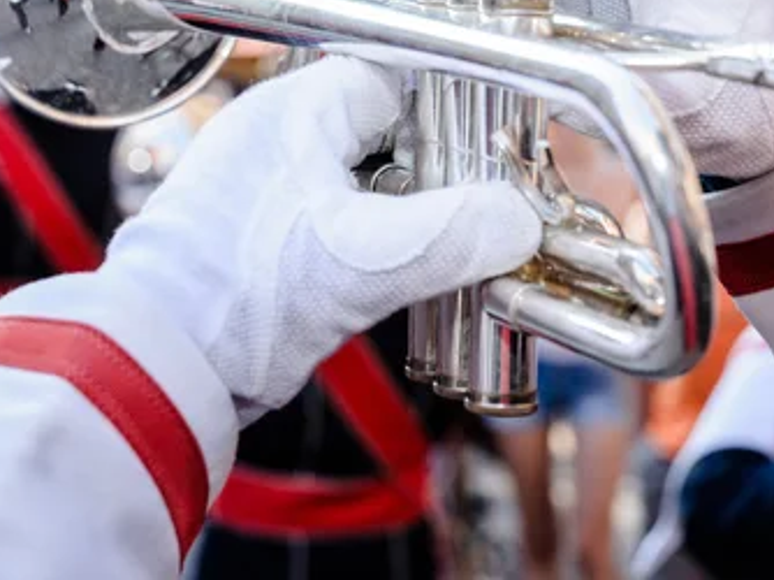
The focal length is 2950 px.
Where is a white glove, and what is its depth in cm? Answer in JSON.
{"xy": [304, 230], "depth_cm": 106.4}
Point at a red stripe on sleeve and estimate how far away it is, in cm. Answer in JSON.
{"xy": [107, 397], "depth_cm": 102.6}
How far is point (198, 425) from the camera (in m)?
1.043
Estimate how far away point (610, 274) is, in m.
1.016
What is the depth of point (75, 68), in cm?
128.0
